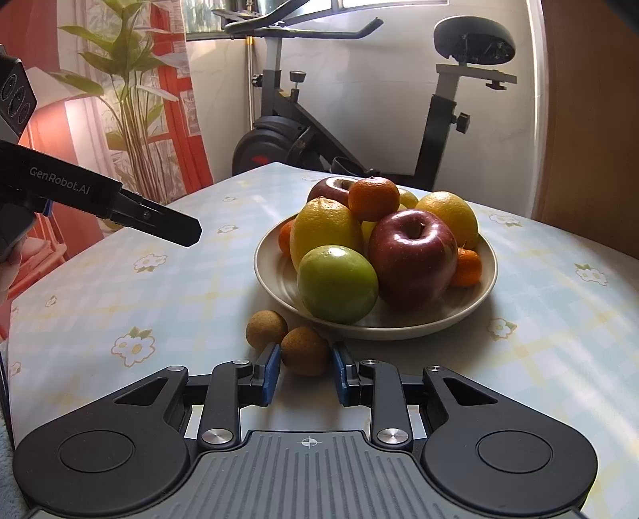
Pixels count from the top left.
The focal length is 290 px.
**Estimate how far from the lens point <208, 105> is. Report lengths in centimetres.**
About 105.9 centimetres.

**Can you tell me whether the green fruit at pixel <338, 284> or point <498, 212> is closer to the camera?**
The green fruit at pixel <338, 284>.

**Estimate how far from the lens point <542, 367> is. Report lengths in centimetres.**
About 14.1 centimetres.

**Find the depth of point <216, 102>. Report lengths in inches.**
About 42.6 inches.

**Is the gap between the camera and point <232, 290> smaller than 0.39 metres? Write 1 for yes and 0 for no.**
1

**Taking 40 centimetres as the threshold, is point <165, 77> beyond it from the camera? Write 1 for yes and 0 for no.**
1

